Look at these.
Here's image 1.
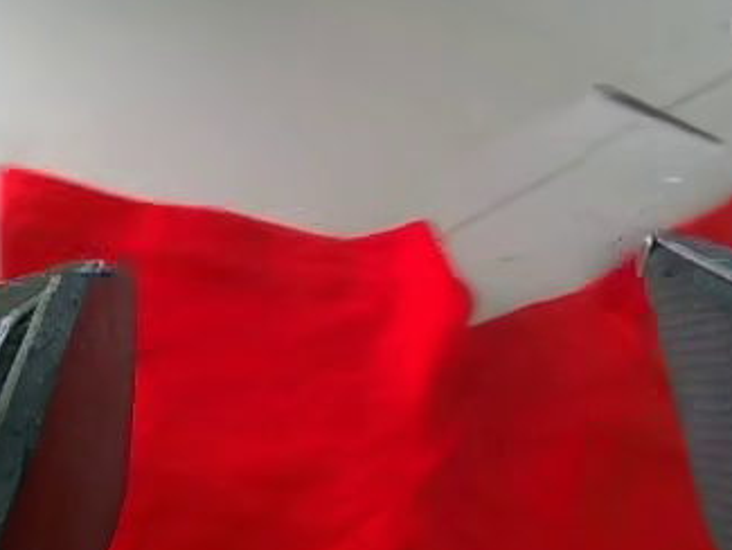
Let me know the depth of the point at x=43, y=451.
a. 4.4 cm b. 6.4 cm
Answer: b
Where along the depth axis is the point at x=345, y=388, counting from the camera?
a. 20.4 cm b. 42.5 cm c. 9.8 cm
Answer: a
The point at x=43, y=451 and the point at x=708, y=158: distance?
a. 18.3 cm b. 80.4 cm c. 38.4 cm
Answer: c
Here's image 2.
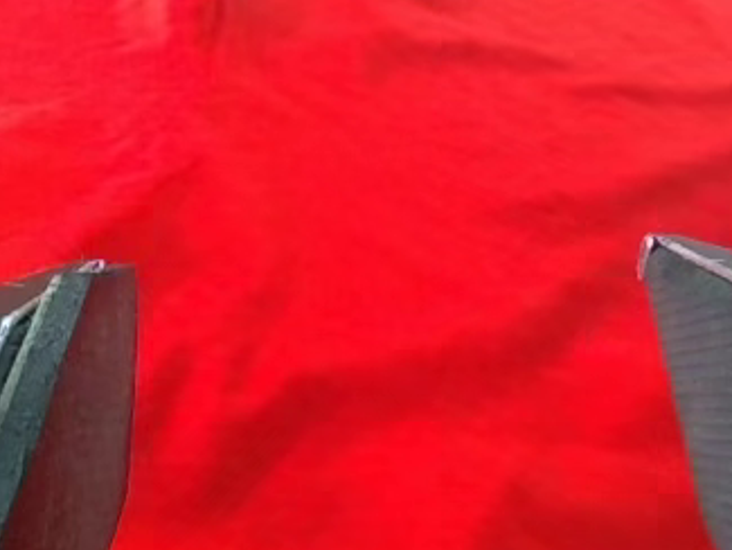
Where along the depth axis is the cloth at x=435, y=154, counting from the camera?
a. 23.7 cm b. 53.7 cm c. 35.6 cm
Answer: a
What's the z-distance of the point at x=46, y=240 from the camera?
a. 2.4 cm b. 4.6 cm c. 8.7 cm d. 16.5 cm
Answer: d
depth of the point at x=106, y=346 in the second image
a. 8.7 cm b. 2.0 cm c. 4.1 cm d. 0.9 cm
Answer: a
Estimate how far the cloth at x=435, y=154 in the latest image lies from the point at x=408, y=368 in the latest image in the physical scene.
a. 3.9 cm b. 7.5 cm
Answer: b
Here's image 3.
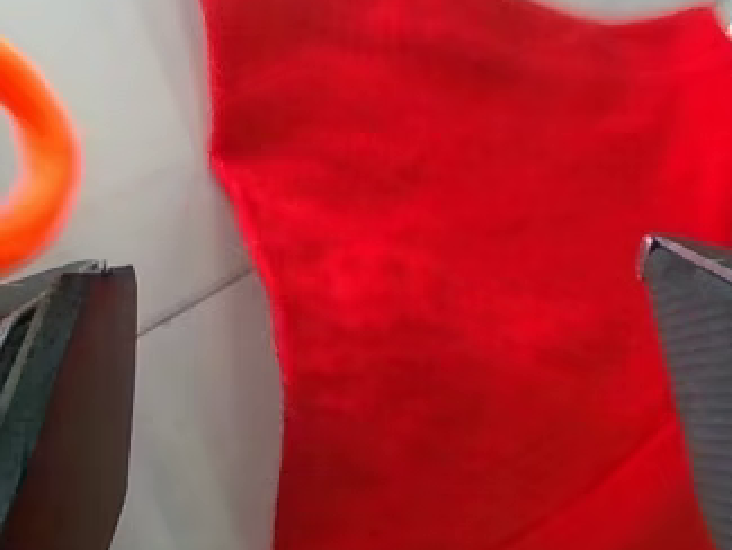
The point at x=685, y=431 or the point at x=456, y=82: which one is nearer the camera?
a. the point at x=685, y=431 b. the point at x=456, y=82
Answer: a
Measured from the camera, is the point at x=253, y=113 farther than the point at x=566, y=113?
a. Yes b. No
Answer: b
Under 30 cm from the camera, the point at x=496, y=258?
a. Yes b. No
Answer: a
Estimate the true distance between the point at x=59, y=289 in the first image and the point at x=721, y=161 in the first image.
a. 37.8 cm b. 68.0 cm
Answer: a
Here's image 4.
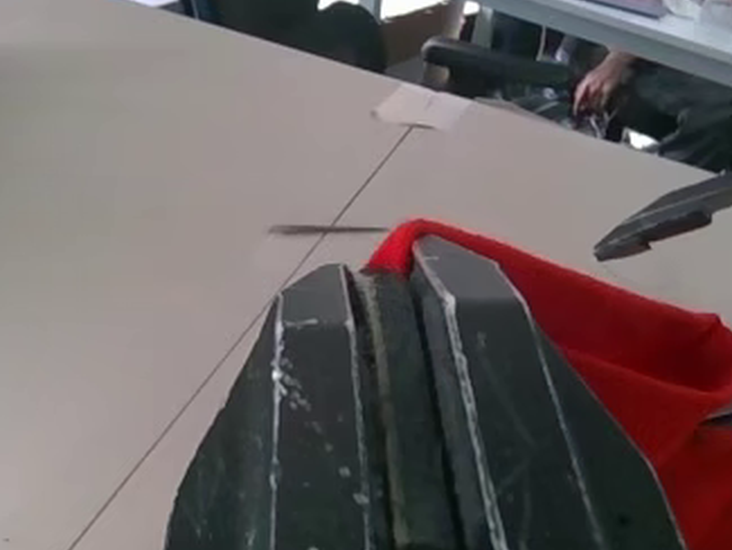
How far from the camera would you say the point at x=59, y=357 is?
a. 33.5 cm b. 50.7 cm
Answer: a
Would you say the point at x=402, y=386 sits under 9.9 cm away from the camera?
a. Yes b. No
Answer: a
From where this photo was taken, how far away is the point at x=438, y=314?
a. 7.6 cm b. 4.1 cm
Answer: a
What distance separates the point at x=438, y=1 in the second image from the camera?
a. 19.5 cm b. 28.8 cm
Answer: b
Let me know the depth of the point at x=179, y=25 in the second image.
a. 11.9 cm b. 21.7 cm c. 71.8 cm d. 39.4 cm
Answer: b
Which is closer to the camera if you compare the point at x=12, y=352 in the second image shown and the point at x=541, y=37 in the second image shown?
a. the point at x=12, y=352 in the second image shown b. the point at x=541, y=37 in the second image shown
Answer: a
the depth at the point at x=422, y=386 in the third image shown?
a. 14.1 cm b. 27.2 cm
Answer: a
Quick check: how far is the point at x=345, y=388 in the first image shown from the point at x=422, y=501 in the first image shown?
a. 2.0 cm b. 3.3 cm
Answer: b
